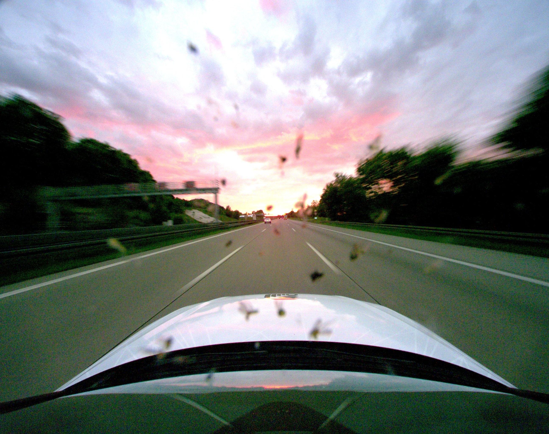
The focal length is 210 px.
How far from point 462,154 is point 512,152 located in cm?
616

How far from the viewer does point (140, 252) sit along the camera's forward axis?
32.4 ft

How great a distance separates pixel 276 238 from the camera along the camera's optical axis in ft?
48.9

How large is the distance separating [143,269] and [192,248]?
4.43 metres

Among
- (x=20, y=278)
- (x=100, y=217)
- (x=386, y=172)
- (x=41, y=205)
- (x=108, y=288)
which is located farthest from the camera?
(x=100, y=217)

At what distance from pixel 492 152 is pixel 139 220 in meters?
65.3

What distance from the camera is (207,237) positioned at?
17822 millimetres

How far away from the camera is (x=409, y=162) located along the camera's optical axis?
22504mm

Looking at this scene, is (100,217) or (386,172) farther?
(100,217)

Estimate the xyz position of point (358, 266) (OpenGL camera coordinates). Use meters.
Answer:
(2.44, -1.52, -6.28)

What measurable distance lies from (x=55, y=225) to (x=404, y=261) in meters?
41.5

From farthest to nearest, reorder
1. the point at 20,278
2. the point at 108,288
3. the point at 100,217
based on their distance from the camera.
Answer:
1. the point at 100,217
2. the point at 20,278
3. the point at 108,288

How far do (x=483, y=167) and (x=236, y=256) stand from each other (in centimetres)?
1934

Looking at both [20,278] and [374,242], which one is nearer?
[20,278]

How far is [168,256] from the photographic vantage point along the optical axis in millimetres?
8633

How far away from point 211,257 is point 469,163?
21912 millimetres

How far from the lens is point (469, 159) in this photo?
52.6ft

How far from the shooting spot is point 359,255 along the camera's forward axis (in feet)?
26.6

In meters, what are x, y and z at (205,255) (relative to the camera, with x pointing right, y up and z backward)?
(-3.07, -1.66, -8.67)

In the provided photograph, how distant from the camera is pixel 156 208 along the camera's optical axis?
58.1 metres

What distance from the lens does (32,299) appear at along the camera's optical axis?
4059 mm

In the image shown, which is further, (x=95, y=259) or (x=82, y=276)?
(x=95, y=259)

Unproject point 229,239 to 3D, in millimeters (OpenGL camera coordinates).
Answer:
(-3664, -1745, -15252)
